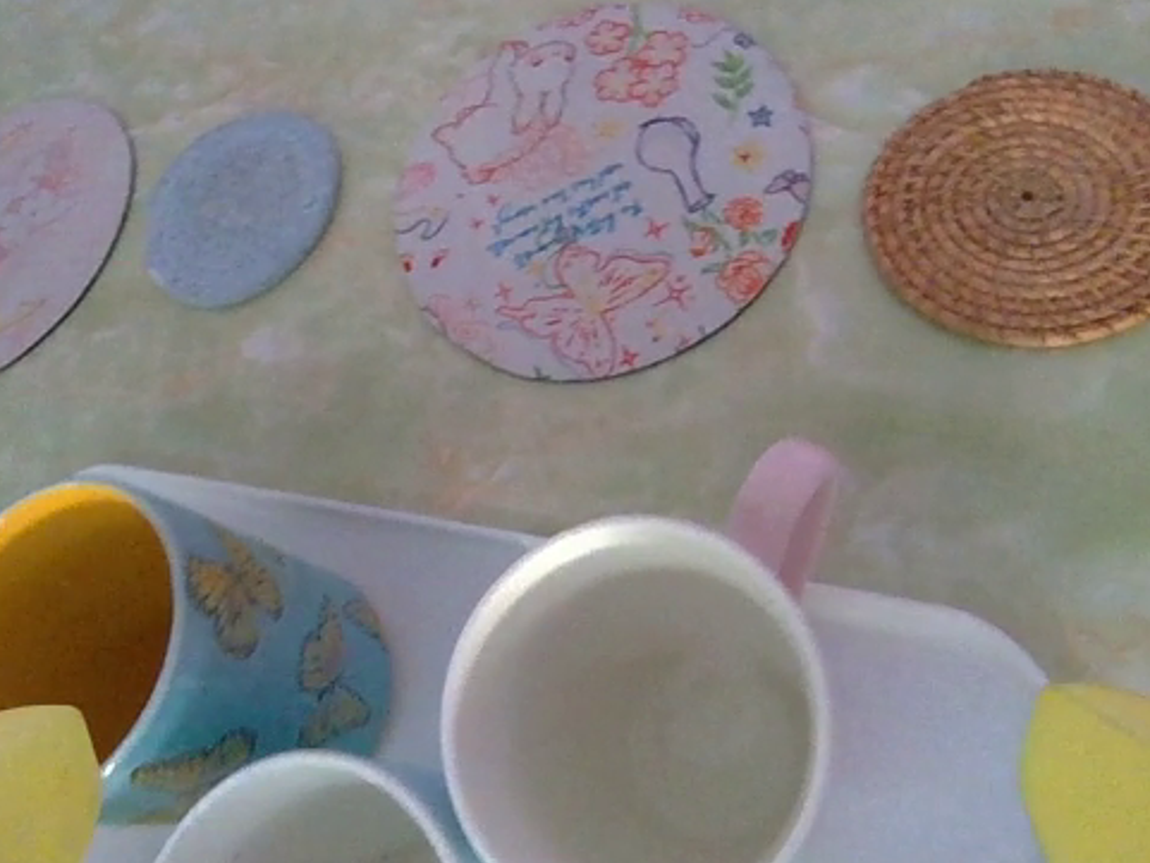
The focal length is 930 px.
Reading the photo right to left like a line of Arabic text, do you come to the woven wicker coaster at pixel column 1043, row 204 before or after the photo's centre?
A) before
B) after

A)

Is a leftward sweep from the image centre the one that risks meeting the woven wicker coaster at pixel column 1043, row 204?
A) yes
B) no

B)

